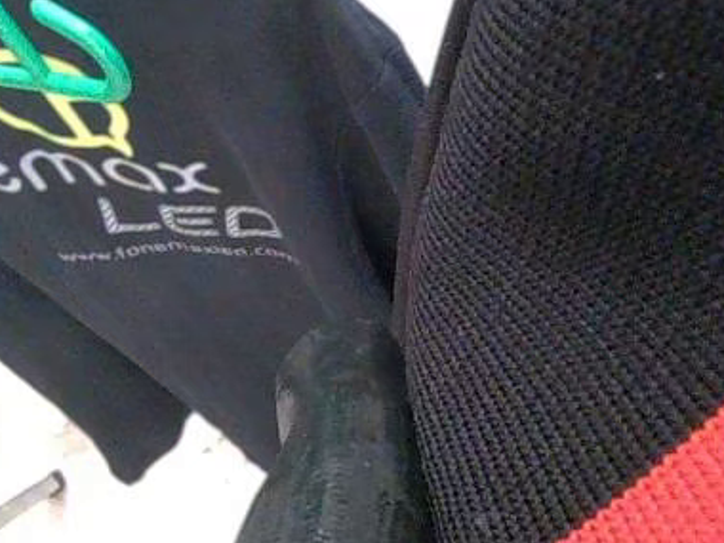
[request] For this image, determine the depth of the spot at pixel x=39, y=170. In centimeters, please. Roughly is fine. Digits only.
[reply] 41
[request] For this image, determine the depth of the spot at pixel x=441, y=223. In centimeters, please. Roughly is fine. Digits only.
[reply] 8
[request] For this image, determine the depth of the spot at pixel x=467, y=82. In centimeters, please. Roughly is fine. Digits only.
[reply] 7
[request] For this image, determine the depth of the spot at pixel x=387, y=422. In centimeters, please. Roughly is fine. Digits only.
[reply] 7
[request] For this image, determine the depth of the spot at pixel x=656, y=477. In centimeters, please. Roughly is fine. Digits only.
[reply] 6
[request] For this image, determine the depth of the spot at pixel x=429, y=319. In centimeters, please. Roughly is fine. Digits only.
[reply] 8
